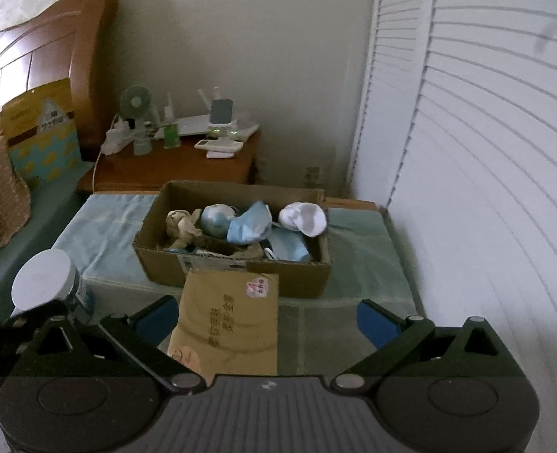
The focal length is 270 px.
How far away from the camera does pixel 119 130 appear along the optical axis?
737 millimetres

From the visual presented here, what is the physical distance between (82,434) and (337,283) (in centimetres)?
33.8

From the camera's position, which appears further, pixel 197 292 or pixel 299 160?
pixel 299 160

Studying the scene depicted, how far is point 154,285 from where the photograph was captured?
32.8cm

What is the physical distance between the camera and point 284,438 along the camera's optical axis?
0.04 meters

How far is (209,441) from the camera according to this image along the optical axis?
3.6cm

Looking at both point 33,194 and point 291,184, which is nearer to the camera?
point 33,194

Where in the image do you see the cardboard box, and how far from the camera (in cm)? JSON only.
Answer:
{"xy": [240, 266], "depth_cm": 28.9}

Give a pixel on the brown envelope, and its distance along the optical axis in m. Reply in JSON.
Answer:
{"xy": [230, 322], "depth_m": 0.231}

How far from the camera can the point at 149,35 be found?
2.326 ft

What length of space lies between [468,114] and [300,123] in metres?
0.72

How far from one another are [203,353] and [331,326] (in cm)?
15.3

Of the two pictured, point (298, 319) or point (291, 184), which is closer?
point (298, 319)

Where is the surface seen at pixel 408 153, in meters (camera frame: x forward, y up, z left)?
(0.417, 0.123, -0.217)

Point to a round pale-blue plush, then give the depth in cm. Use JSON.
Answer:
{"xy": [215, 217], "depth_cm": 34.6}

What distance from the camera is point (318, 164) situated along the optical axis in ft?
3.35

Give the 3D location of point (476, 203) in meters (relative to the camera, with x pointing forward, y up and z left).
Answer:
(0.240, 0.026, -0.210)

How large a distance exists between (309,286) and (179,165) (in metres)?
0.53

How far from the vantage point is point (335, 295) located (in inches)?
13.06

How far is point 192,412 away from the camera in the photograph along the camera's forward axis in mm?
43
